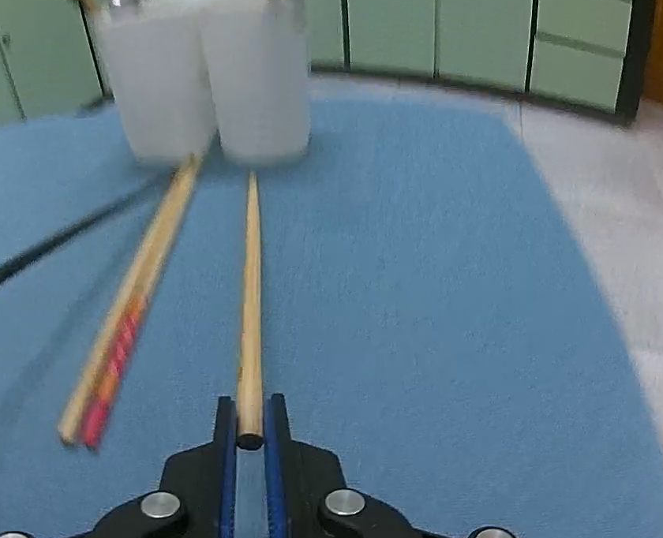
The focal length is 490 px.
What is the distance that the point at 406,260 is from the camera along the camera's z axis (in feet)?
0.861

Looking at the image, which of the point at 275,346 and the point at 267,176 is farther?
the point at 267,176

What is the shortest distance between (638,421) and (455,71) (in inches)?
71.48

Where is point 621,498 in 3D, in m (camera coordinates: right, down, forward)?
(0.121, 0.089, 0.154)

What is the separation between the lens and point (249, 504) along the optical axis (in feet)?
0.521

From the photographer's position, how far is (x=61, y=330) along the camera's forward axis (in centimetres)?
22.2

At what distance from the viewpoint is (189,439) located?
0.179 metres

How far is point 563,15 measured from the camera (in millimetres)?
1449

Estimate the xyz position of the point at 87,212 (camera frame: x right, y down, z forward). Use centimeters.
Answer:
(-16.8, -4.1, 30.5)

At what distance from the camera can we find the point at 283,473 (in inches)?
3.35

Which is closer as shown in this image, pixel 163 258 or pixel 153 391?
pixel 153 391

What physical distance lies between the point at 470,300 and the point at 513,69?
1.749 metres

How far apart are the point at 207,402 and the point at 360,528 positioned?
0.452 ft

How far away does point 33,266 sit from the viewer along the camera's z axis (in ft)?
0.859

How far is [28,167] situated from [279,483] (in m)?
0.407

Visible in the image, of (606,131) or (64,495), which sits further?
(606,131)

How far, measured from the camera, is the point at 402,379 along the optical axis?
0.667 ft

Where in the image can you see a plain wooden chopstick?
(249,285)
